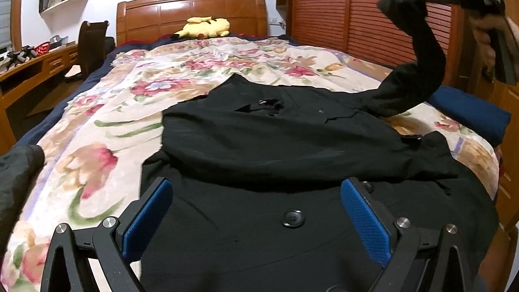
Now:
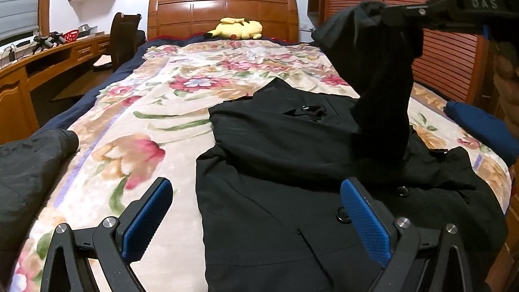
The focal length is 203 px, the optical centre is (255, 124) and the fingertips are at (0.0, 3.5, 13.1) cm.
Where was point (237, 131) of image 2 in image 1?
[182, 133]
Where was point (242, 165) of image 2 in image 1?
[186, 168]
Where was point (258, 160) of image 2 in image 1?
[199, 162]
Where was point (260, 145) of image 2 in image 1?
[203, 146]
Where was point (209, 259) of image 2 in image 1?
[144, 265]
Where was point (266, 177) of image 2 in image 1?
[209, 180]
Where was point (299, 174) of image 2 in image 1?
[241, 174]
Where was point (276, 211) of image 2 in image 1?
[214, 215]
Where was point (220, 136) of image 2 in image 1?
[164, 140]
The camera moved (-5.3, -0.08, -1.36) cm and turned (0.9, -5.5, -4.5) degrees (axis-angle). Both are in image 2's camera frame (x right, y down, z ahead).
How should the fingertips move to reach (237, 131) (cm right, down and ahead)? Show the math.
Match in image 1: (182, 133)
Lens distortion: too large to triangulate
Estimated depth ≈ 30.4 cm
Right of the camera = (x - centre x) * depth / focal length = (237 - 255) * 30.4 / 203 = -2.7 cm
Down from the camera = (y - centre y) * depth / focal length = (131 - 124) * 30.4 / 203 = 1.0 cm
From the fingertips = (right, down, depth) - fingertips = (-2.7, 1.0, 30.4) - (0.0, 3.5, 13.1) = (-2.7, -2.5, 17.3) cm
If I closed now, would that point be between the fingertips? no
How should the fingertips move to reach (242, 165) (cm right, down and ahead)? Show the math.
Match in image 1: (186, 168)
Lens distortion: too large to triangulate
Estimated depth ≈ 25.9 cm
Right of the camera = (x - centre x) * depth / focal length = (242 - 255) * 25.9 / 203 = -1.7 cm
Down from the camera = (y - centre y) * depth / focal length = (165 - 124) * 25.9 / 203 = 5.2 cm
From the fingertips = (right, down, depth) - fingertips = (-1.7, 5.2, 25.9) - (0.0, 3.5, 13.1) = (-1.7, 1.7, 12.8) cm
If I closed now, would that point be between the fingertips? no
